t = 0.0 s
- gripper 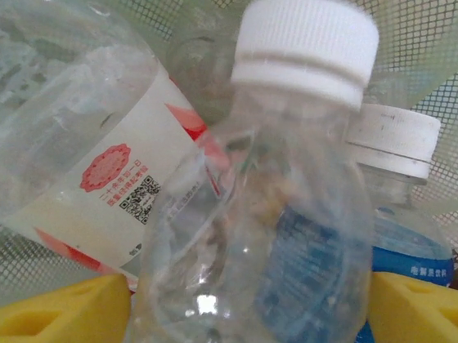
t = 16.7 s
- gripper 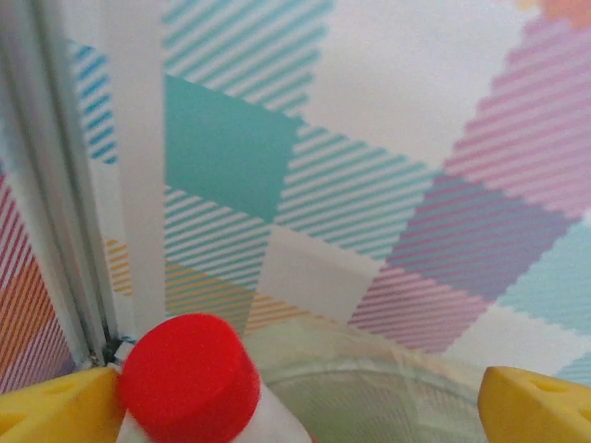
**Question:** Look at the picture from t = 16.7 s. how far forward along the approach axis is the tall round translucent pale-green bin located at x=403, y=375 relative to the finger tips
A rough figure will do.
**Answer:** Close to 7 centimetres.

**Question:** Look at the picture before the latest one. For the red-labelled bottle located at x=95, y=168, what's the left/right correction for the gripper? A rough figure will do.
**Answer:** 4 centimetres left to line up with the red-labelled bottle located at x=95, y=168.

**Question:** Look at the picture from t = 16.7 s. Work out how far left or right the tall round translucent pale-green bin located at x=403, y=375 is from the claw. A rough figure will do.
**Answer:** Estimate: 5 centimetres right.

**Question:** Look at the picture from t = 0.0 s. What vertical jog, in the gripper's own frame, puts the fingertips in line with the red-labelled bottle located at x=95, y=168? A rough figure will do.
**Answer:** That's 4 centimetres up, gripper frame.

